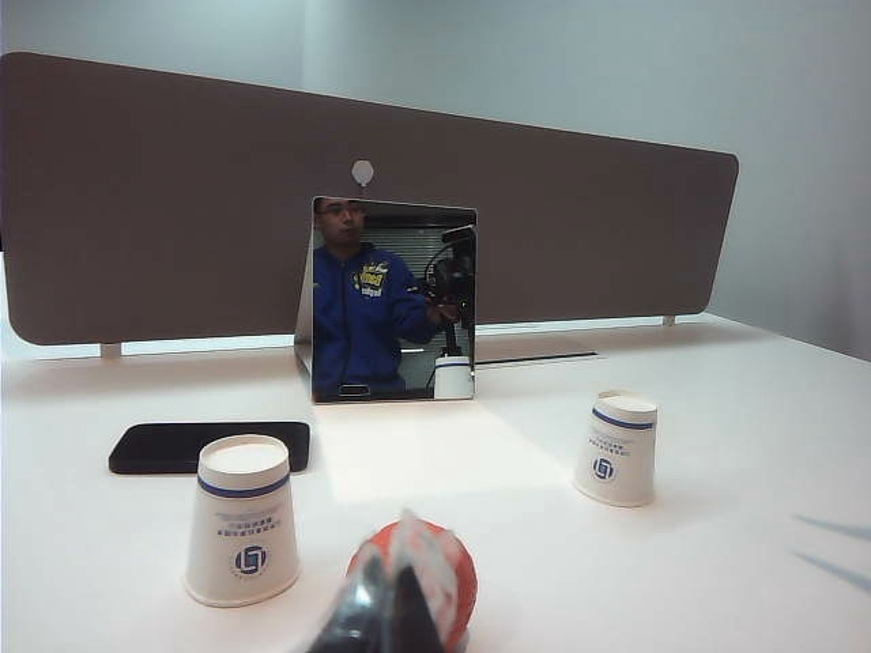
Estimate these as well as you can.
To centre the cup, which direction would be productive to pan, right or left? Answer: Left.
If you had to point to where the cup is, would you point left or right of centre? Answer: Left.
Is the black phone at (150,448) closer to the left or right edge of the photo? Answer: Left.
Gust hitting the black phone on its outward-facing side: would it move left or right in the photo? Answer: Right.
